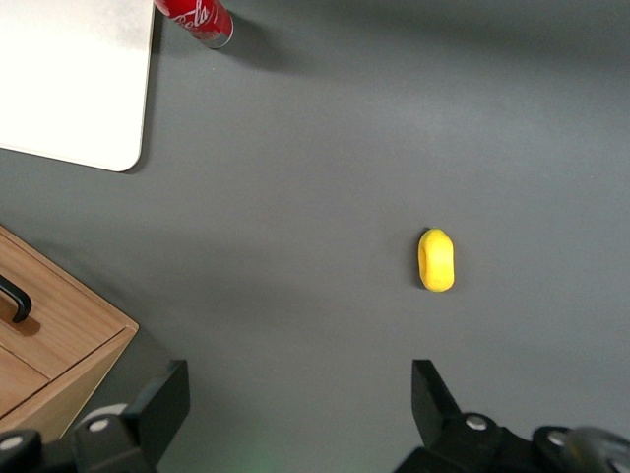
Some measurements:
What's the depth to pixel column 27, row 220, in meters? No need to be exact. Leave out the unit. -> 0.55
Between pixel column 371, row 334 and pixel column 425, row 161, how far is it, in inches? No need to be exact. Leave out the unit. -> 10
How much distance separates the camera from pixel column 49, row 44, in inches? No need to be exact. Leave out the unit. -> 20
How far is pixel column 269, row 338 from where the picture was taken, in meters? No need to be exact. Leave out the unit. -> 0.56
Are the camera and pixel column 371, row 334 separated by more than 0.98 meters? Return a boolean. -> false
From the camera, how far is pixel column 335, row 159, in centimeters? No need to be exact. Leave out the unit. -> 51
